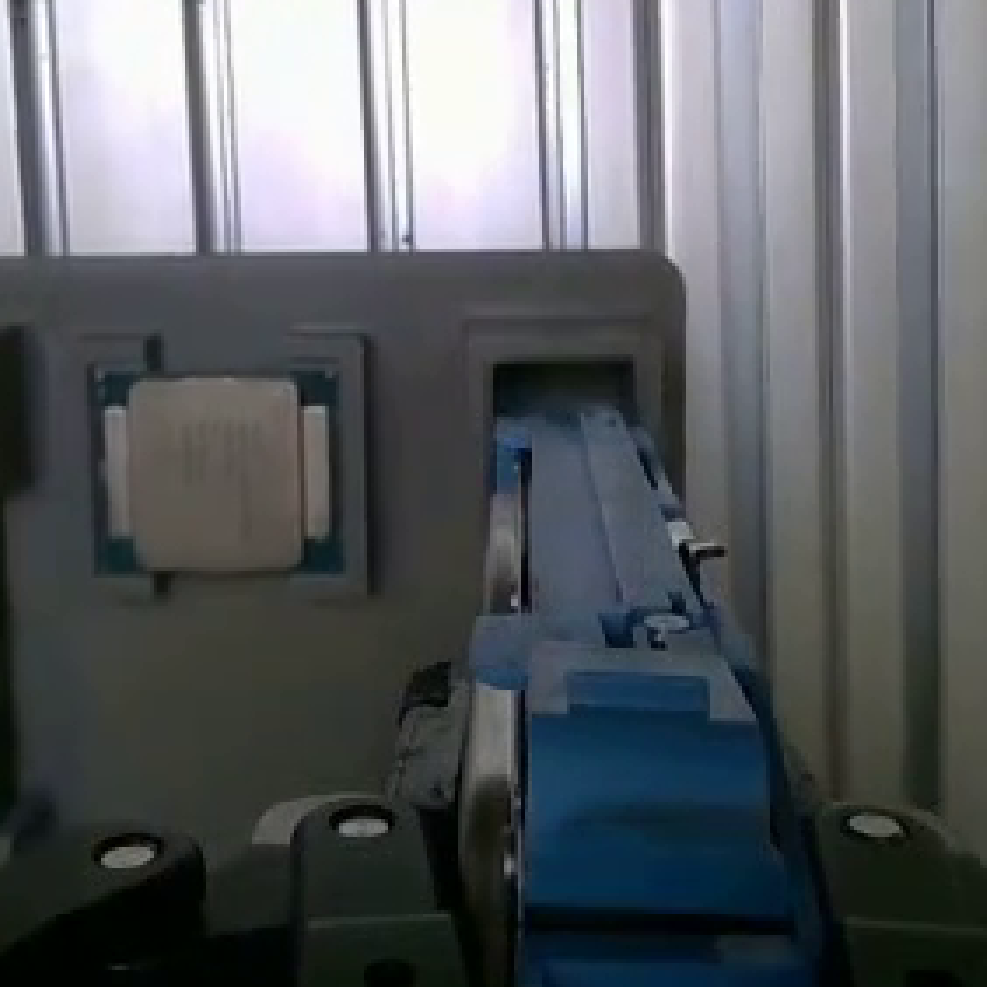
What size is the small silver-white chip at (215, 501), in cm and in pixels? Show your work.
Real size ≈ 4.2 cm
Edges: (215, 379), (215, 572)
Apparent size = 572 - 379 = 193 px
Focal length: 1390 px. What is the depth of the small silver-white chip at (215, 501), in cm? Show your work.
Distance from the camera = focal length · real size / apparent size = 1390 · 4.2 / 193 = 30.2 cm
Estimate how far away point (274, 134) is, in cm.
31.0
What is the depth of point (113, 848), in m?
0.111
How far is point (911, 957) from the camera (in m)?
0.094
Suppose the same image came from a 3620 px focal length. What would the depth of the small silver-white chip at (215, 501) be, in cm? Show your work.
Distance from the camera = focal length · real size / apparent size = 3620 · 4.2 / 193 = 78.8 cm
